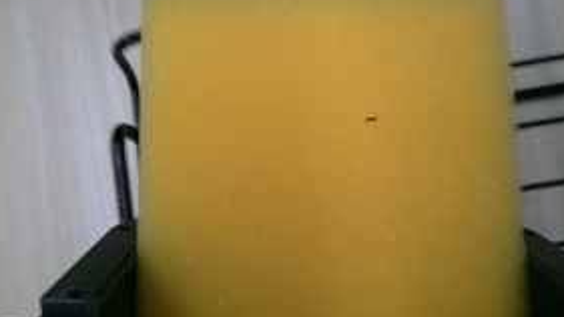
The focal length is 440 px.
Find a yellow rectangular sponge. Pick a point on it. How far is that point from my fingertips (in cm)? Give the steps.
Where the fingertips would meet: pixel (308, 233), depth ≈ 11.2 cm
Yellow rectangular sponge: pixel (332, 295), depth ≈ 6.9 cm
Ahead = object depth - fingertip depth = 6.9 - 11.2 = -4.3 cm
Right of the fingertips ≈ 0.0 cm
Down from the fingertips ≈ 0.7 cm
Straight-line distance = √(ahead² + right² + down²) = √((-4.3)² + 0.0² + 0.7²) = 4.4 cm
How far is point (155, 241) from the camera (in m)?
0.069
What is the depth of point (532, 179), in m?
0.157
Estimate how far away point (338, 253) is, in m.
0.069
